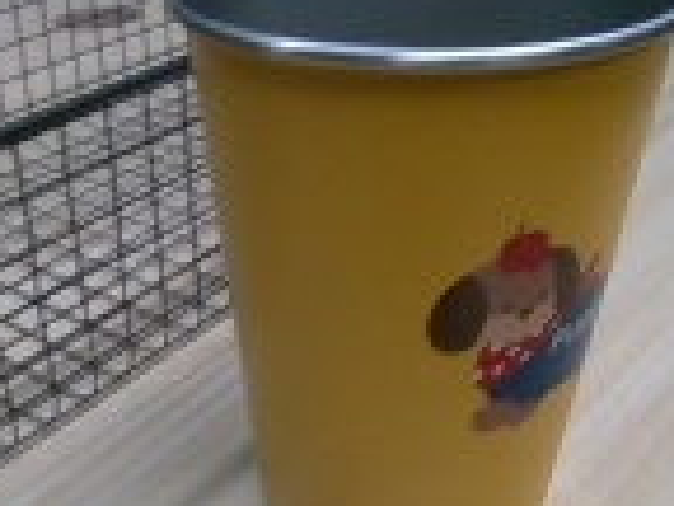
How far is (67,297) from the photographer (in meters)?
0.301

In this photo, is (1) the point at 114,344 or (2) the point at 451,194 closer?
(2) the point at 451,194

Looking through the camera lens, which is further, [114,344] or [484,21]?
[114,344]

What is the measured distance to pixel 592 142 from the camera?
15.2cm

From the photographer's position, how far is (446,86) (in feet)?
0.459

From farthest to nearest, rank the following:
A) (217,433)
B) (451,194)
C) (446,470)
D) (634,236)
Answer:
(634,236) > (217,433) > (446,470) > (451,194)

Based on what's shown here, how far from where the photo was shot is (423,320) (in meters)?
0.162

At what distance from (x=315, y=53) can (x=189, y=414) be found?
137 mm

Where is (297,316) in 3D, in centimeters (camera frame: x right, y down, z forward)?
(-0.7, 1.1, 16.9)

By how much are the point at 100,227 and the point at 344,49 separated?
0.724ft

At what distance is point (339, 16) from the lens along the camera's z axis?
21.1 centimetres

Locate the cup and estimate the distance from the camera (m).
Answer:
[428,250], 0.155 m

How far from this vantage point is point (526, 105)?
0.470ft

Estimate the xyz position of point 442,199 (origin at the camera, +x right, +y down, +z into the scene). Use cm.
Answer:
(1.5, -0.8, 14.9)

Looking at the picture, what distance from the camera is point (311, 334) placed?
0.556 feet

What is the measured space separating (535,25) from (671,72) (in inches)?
11.38

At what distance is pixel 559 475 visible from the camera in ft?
0.767

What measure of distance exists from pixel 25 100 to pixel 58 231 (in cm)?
15.2
